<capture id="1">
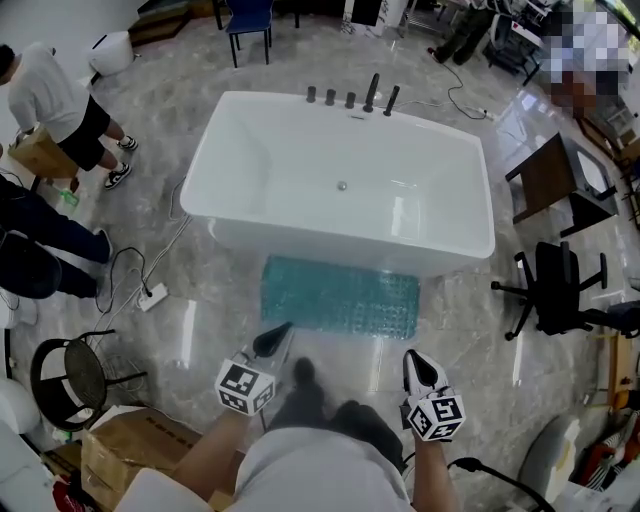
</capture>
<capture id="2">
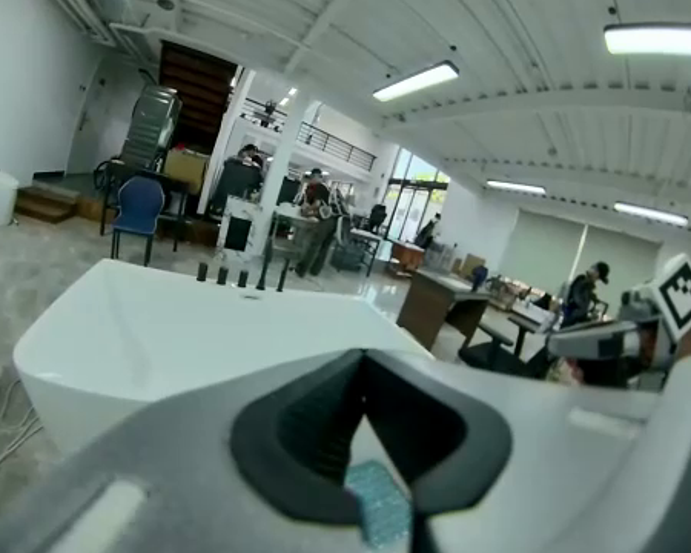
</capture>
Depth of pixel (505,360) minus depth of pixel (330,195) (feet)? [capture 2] approx. -5.1ft
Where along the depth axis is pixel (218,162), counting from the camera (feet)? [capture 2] approx. 9.9ft
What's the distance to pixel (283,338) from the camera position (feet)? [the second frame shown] approx. 3.0ft
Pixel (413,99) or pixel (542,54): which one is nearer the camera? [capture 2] pixel (542,54)
